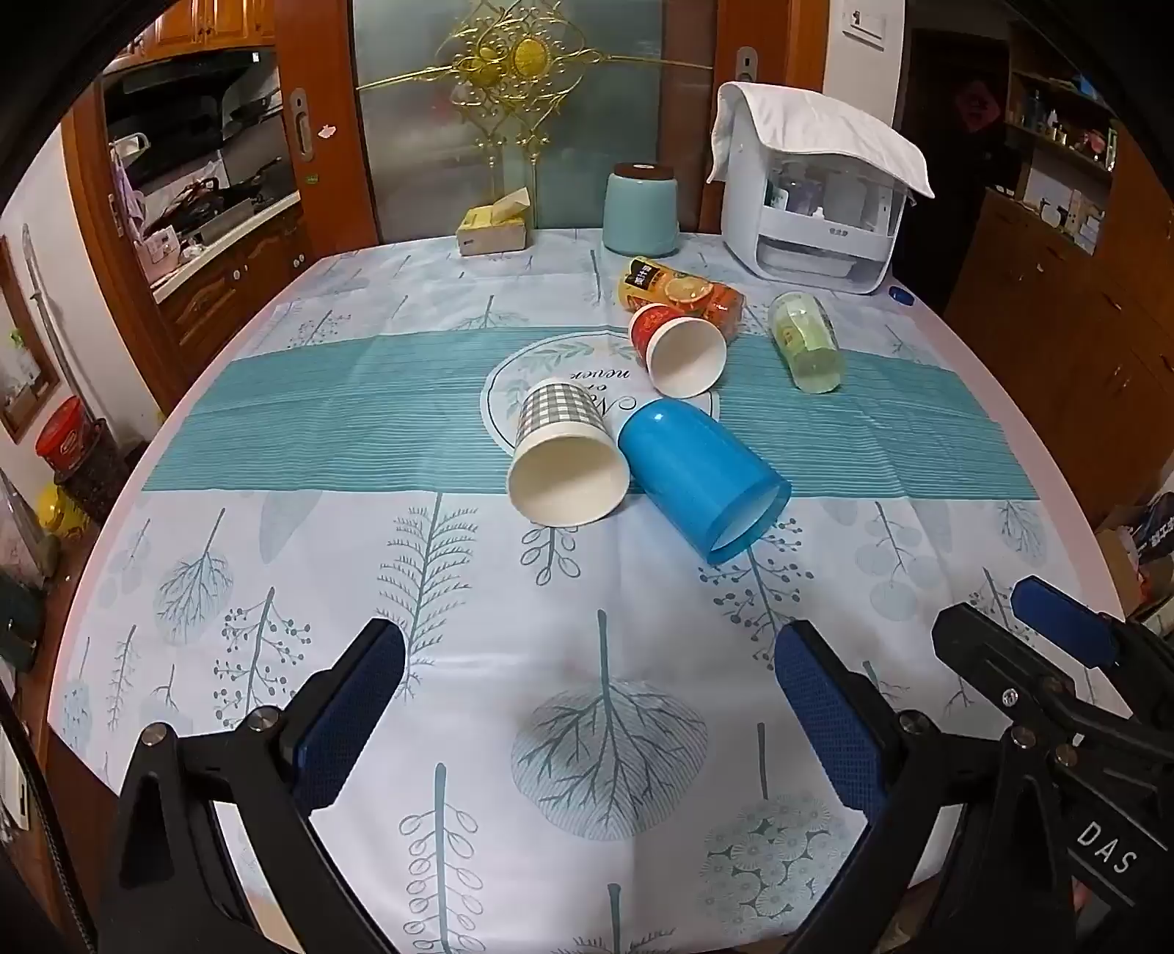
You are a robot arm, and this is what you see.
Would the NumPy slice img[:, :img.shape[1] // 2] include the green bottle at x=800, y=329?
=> No.
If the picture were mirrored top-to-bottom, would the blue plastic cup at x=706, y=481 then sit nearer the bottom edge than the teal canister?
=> No.
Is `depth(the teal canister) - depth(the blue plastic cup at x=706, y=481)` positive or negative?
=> Positive.
